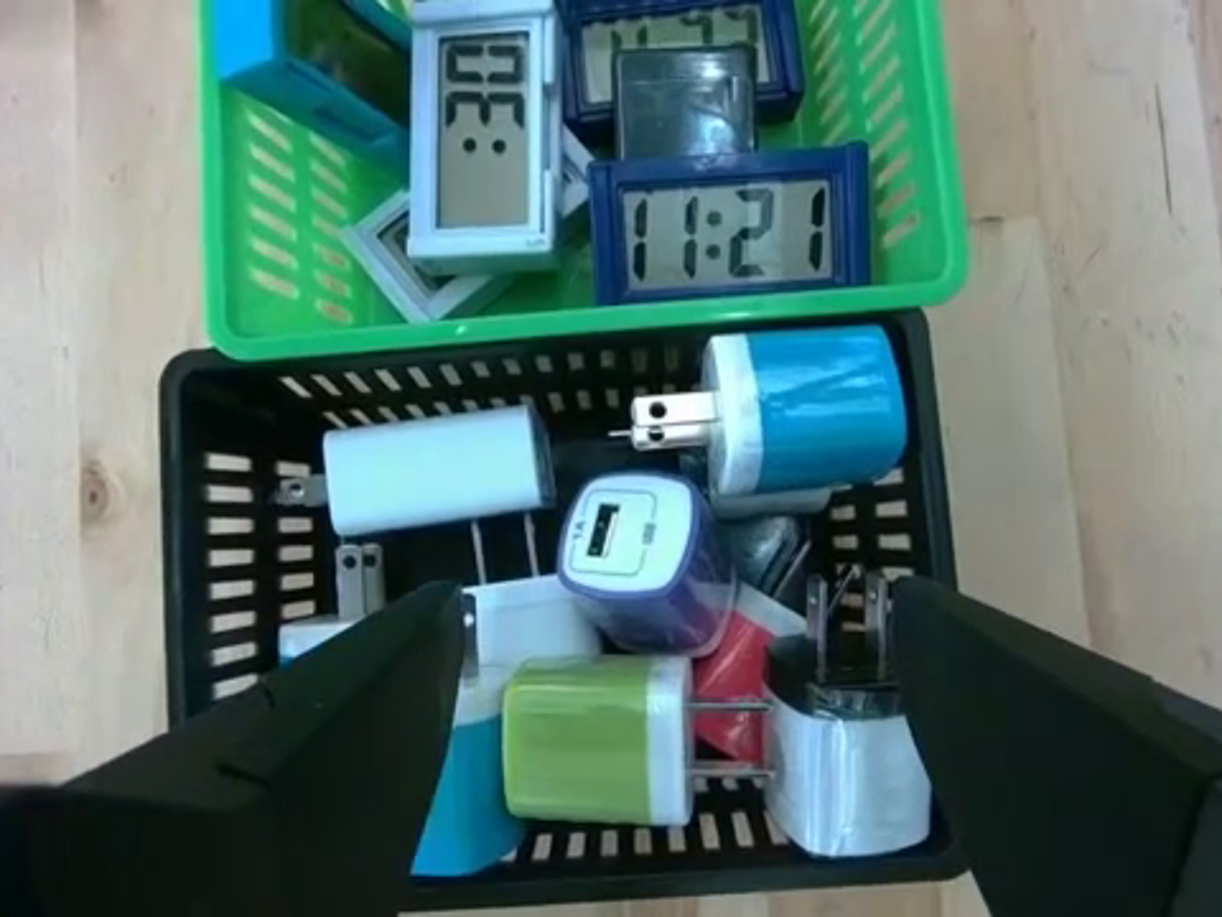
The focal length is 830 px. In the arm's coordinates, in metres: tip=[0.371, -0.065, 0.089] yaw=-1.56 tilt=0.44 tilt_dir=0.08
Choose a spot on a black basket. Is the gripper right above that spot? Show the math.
Black basket: at (250, 411)
Going straight down, the gripper lands at: (668, 590)
Offset right in the image ≈ -0.091 m
Offset up in the image ≈ 0.038 m
Image right, in the arm's axes = (cos(yaw), sin(yaw)) = (cos(-1.56), sin(-1.56)) = (0.011, -1.000)
Image up, in the arm's axes = (-sin(yaw), cos(yaw)) = (1.000, 0.011)
Move = offset right * image right + offset up * image up = -0.091 * (0.011, -1.000) + 0.038 * (1.000, 0.011) = (0.037, 0.091) m
Goal = tip + move = (0.371, -0.065) + (0.037, 0.091) = (0.408, 0.026) m
Length of the move = sqrt(0.037^2 + 0.091^2) = 0.098 m
Lined up (within 0.02 m)? 0.098 >= 0.02, so no
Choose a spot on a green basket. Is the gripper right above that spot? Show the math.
Green basket: at (296, 304)
Going straight down, the gripper lands at: (668, 590)
Offset right in the image ≈ -0.083 m
Offset up in the image ≈ 0.064 m
Image right, in the arm's axes = (cos(yaw), sin(yaw)) = (cos(-1.56), sin(-1.56)) = (0.011, -1.000)
Image up, in the arm's axes = (-sin(yaw), cos(yaw)) = (1.000, 0.011)
Move = offset right * image right + offset up * image up = -0.083 * (0.011, -1.000) + 0.064 * (1.000, 0.011) = (0.063, 0.084) m
Goal = tip + move = (0.371, -0.065) + (0.063, 0.084) = (0.434, 0.019) m
Length of the move = sqrt(0.063^2 + 0.084^2) = 0.105 m
Lined up (within 0.02 m)? 0.105 >= 0.02, so no
